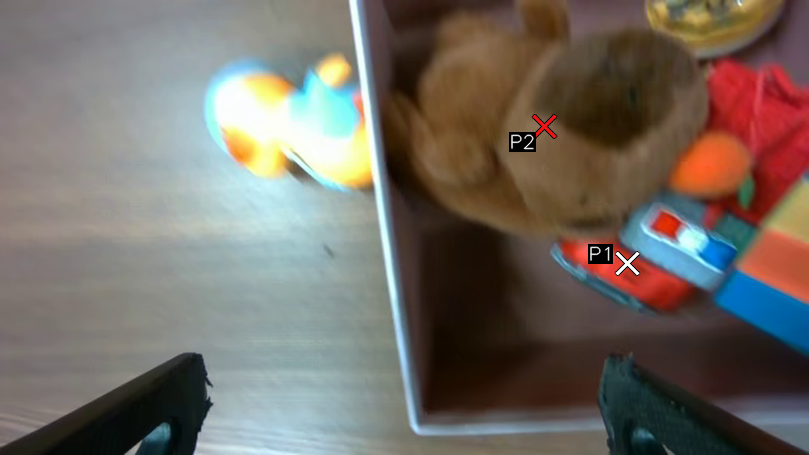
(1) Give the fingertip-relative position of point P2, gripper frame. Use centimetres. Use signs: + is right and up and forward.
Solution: (4.5, 4.4, 6.1)
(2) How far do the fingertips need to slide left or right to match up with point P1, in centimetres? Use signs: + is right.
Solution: 9.3
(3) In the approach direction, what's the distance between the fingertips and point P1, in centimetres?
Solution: 7.6
